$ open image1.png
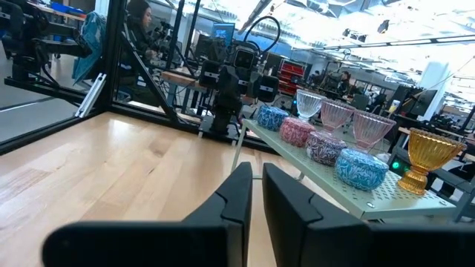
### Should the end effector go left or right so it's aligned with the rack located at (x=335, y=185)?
Going by the photo, right.

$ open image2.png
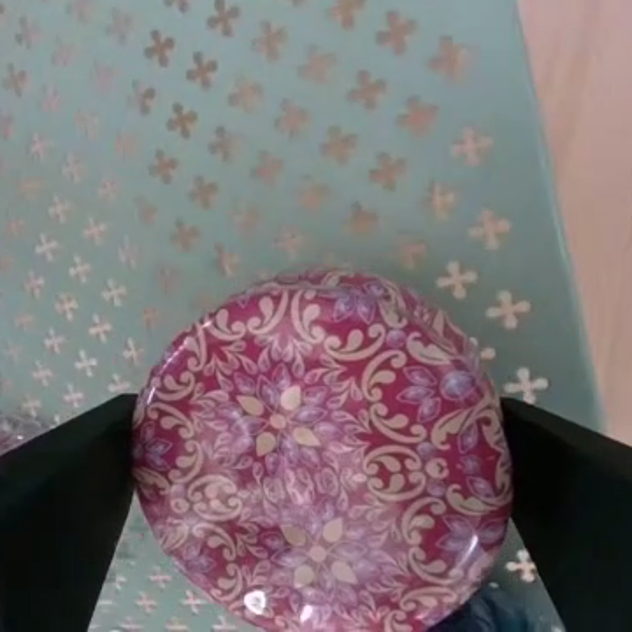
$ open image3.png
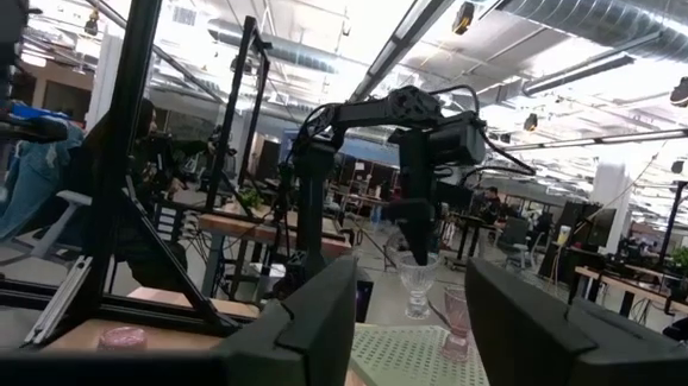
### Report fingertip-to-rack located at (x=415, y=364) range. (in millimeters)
Approximately 404mm.

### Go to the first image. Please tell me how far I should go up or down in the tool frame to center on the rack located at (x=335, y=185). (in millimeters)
Nudge it 115mm down.

